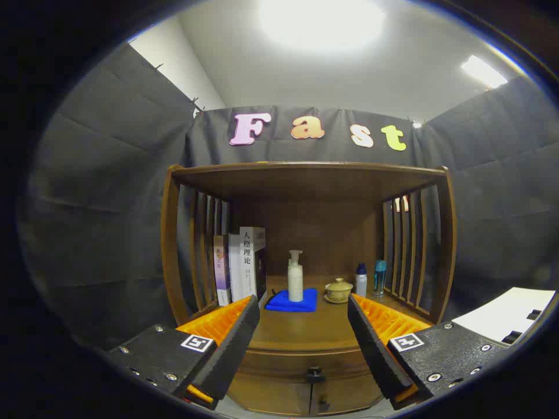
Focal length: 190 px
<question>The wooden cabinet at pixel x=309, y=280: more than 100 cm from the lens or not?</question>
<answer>No</answer>
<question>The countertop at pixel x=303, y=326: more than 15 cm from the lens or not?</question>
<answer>Yes</answer>
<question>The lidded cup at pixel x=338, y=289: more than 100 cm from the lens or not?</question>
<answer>No</answer>
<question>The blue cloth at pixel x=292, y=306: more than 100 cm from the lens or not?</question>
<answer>No</answer>
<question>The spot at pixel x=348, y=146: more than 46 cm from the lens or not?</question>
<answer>Yes</answer>
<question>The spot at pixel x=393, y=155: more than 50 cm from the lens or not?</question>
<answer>Yes</answer>
